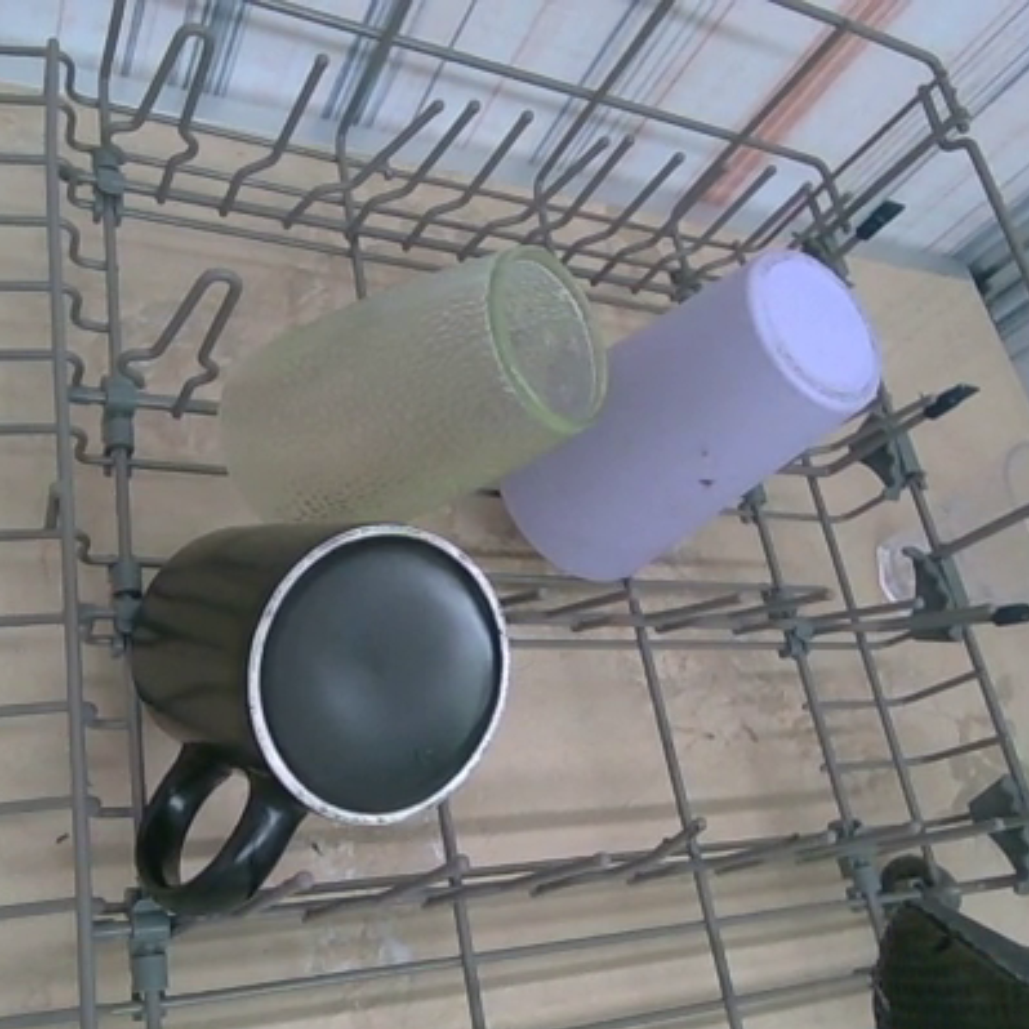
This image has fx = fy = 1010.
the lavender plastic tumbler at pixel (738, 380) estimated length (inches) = 6
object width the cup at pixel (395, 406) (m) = 0.07
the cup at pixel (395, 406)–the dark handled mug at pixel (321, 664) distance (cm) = 9
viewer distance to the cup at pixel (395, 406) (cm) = 30
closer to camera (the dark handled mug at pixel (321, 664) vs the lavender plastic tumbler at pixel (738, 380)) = dark handled mug
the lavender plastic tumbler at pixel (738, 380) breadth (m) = 0.07
